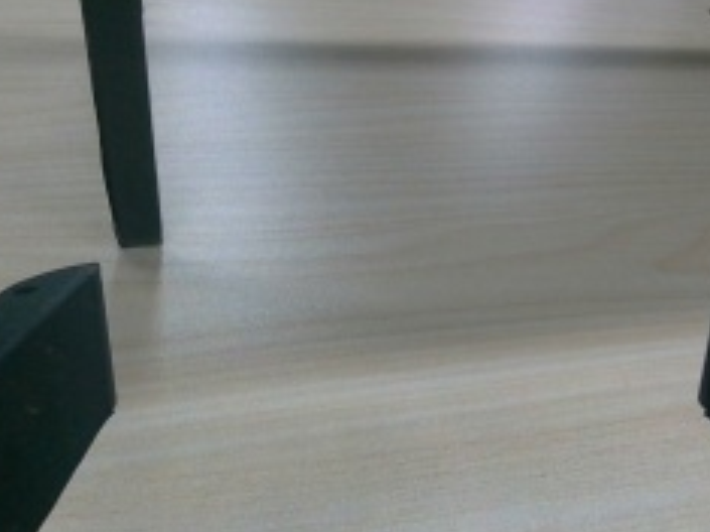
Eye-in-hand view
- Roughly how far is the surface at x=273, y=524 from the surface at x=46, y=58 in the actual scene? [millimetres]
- 344 mm
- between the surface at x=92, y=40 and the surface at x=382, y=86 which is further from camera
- The surface at x=382, y=86
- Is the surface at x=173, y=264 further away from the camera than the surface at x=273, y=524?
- Yes
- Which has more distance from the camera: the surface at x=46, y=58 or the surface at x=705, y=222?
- The surface at x=46, y=58
